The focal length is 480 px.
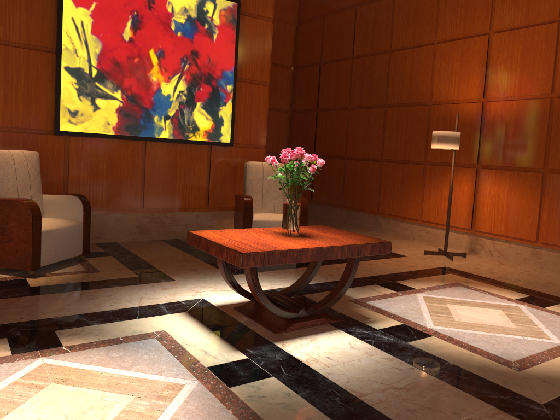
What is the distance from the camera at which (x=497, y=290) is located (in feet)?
14.0

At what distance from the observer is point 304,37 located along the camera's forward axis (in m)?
8.76

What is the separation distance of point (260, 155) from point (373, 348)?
379 cm

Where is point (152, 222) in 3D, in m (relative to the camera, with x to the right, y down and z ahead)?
(-1.46, 0.36, 5.53)

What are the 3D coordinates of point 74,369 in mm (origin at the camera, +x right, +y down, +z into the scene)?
(-974, 848, 2292)

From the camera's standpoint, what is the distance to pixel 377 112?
23.9 ft

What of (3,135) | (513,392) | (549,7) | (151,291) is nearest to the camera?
(513,392)

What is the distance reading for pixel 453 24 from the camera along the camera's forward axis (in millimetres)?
6194

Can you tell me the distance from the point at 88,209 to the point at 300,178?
2.20 m

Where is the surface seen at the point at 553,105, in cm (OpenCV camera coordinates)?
(293, -91, 519)

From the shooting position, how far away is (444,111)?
20.6 ft

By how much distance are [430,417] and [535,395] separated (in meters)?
0.64

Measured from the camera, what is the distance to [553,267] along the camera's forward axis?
521 cm

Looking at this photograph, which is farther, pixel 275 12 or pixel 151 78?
pixel 275 12

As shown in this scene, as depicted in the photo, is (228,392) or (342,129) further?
(342,129)

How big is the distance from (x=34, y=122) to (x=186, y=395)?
362 cm

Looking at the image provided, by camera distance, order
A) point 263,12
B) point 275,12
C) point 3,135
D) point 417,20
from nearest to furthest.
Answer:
point 3,135
point 263,12
point 417,20
point 275,12

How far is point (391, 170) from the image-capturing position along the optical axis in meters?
7.04

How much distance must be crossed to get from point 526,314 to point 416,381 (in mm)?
1664

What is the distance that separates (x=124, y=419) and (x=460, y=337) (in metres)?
2.07

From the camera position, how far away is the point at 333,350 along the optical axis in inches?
107

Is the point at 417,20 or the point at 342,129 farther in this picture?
the point at 342,129

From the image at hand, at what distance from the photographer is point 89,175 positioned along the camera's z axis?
5061 millimetres
